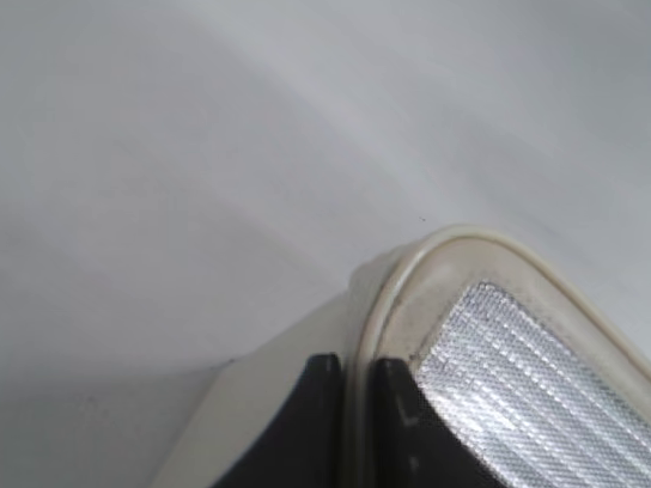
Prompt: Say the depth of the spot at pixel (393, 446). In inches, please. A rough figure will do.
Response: Approximately 3 inches.

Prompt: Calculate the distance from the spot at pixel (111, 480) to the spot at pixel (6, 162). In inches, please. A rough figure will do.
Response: Approximately 5 inches.

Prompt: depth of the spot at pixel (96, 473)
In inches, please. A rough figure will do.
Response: Approximately 9 inches.

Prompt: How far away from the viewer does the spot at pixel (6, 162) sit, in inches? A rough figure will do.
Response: Approximately 10 inches.

